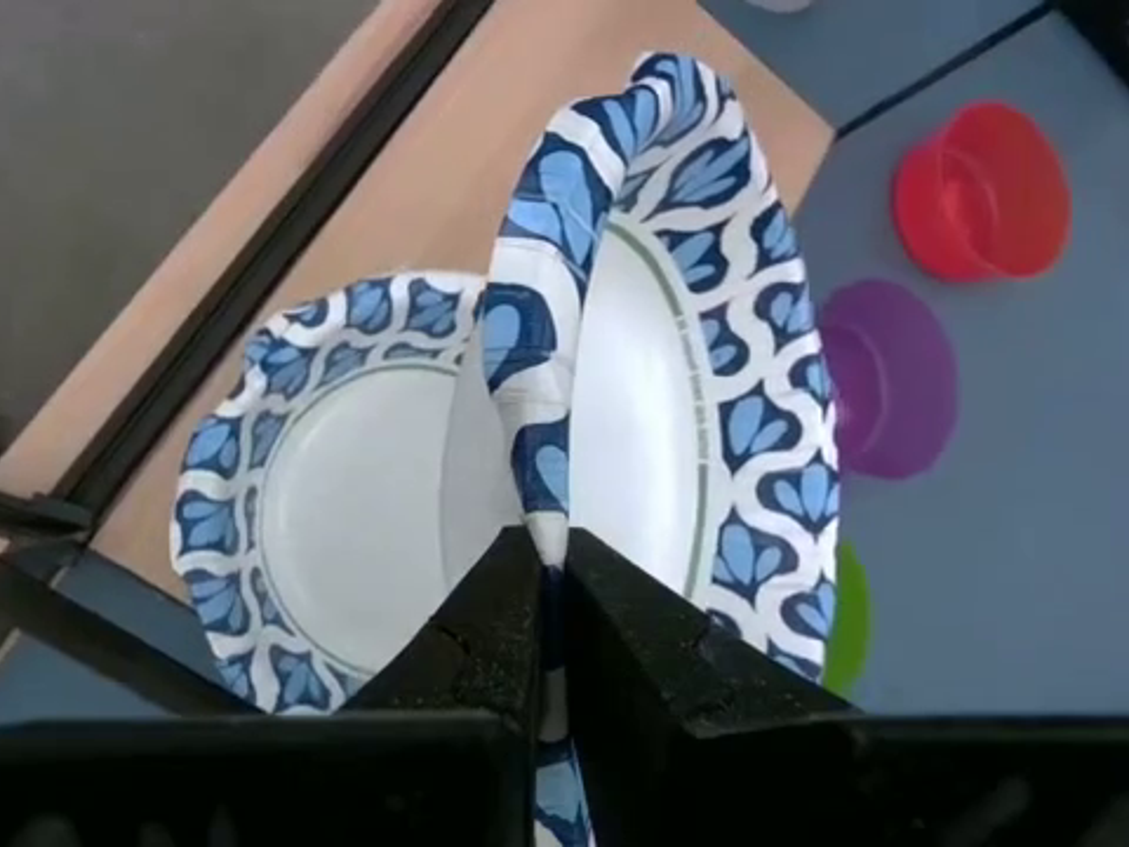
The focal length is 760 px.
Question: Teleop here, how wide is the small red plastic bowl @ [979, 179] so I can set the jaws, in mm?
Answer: about 126mm

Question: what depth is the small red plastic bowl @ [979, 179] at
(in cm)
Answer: about 55cm

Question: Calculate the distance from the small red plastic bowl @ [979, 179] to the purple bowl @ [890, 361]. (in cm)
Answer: about 18cm

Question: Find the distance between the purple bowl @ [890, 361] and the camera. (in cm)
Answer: about 49cm

